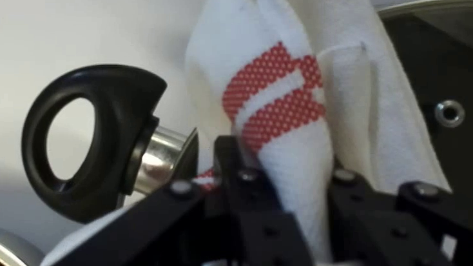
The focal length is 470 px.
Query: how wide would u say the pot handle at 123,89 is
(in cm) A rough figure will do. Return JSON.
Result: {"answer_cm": 6}
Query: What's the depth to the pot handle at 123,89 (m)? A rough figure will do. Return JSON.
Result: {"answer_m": 0.22}
